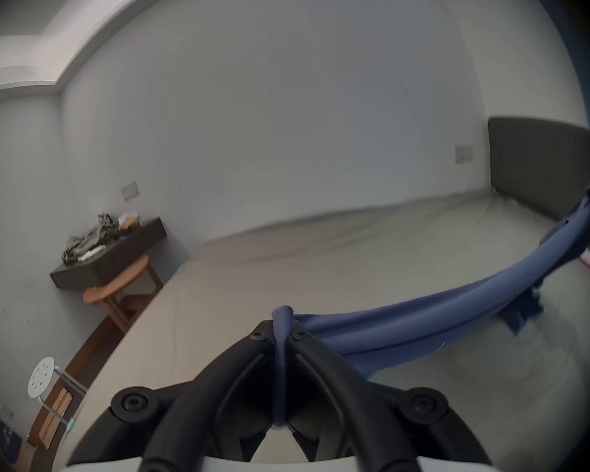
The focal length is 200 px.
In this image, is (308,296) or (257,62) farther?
(257,62)

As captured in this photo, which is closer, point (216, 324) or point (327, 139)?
point (216, 324)

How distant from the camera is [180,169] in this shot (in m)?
1.005

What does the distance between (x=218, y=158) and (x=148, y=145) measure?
505 millimetres

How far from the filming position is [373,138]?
92.3 cm

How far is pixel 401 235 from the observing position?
0.752m

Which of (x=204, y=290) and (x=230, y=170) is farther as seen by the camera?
(x=230, y=170)

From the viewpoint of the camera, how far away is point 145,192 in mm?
1056

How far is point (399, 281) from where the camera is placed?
532mm

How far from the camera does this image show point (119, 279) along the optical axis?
0.702 m

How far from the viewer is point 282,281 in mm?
666

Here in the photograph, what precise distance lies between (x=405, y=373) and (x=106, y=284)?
117.5 centimetres

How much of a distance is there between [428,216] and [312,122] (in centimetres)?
72.8

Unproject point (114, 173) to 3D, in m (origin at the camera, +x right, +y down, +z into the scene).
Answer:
(-1.265, -0.450, 0.985)

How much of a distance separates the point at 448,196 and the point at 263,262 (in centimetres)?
113.6

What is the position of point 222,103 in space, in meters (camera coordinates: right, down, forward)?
(-0.365, -0.695, 0.856)

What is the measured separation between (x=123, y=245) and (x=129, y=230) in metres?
0.154

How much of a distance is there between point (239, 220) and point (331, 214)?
0.522 metres

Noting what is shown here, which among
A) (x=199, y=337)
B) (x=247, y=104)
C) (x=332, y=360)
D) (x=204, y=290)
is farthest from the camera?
(x=247, y=104)

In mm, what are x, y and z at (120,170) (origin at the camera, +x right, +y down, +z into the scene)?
(-1190, -453, 982)

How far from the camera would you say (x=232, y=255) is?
92.2cm

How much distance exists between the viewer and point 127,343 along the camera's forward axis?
1.512ft

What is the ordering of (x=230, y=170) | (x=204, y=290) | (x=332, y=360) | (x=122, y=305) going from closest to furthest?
(x=332, y=360)
(x=204, y=290)
(x=230, y=170)
(x=122, y=305)
